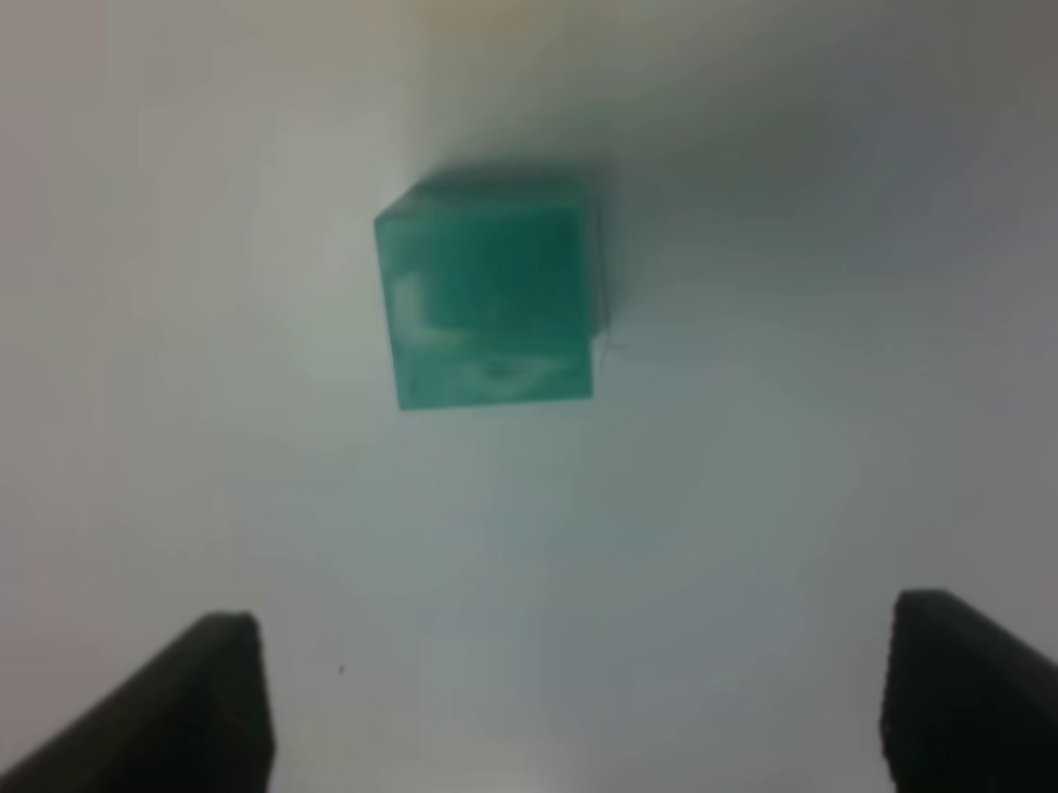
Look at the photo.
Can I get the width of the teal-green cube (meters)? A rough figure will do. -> 0.04 metres.
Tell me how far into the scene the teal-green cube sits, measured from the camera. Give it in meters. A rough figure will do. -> 0.19 metres.
